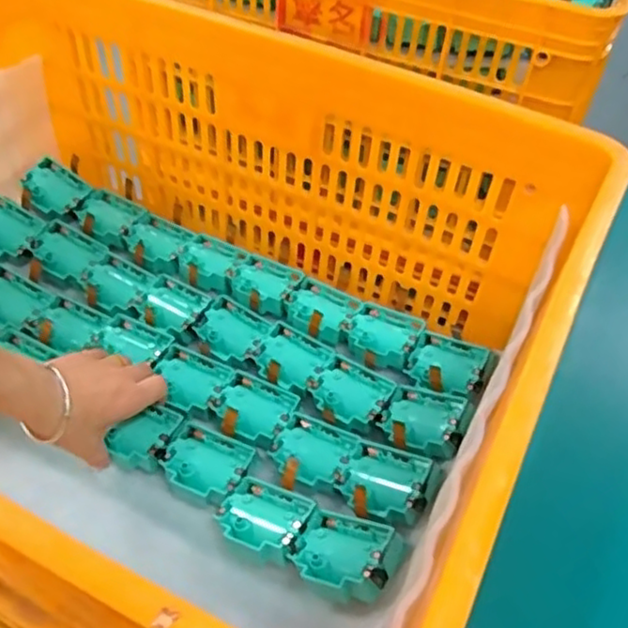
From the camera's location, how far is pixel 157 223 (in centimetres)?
83.3

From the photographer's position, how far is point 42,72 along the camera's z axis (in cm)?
74.6

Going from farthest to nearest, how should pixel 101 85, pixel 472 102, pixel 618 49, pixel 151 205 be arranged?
pixel 618 49 → pixel 151 205 → pixel 101 85 → pixel 472 102

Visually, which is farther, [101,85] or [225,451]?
[101,85]

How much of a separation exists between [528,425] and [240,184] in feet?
1.577

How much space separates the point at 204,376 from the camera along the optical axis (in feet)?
2.252

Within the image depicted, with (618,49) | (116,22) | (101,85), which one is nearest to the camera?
(116,22)

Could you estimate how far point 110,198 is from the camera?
829 mm

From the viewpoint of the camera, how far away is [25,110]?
2.506ft

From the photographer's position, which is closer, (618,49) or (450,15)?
(450,15)

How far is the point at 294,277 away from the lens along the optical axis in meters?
0.770

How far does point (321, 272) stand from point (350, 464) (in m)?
0.250

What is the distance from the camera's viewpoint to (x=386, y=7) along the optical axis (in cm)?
76.8

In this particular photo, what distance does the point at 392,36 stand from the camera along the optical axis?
792 mm

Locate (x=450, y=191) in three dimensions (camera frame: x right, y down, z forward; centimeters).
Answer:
(12.4, -11.1, 61.9)

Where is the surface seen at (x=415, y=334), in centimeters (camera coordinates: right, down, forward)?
(10.7, 2.2, 71.5)

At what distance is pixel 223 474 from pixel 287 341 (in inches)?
6.90

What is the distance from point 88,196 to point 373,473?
1.610ft

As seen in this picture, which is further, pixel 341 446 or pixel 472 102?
pixel 341 446

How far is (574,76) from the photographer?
0.728m

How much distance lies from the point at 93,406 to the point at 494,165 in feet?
1.294

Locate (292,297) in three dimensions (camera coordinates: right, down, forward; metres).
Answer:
(-0.024, -0.019, 0.743)

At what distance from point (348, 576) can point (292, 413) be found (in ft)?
0.607
